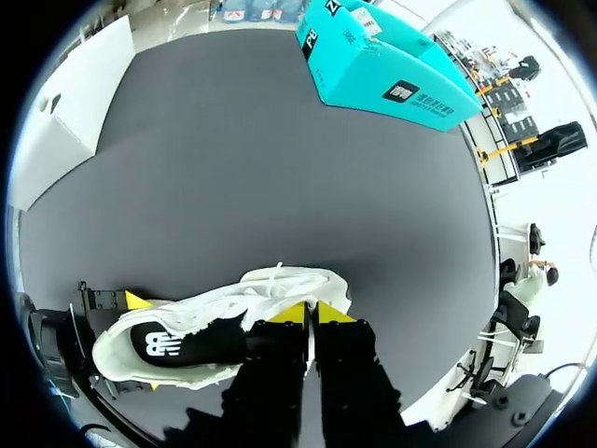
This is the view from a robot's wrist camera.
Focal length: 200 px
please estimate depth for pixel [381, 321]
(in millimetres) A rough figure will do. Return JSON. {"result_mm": 278}
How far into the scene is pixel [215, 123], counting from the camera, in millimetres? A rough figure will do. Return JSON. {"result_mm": 223}
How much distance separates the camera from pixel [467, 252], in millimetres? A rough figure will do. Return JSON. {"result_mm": 394}
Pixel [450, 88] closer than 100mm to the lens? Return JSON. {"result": false}
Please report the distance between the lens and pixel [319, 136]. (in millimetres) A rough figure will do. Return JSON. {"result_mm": 276}
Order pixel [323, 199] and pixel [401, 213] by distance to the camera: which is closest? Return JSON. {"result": "pixel [323, 199]"}
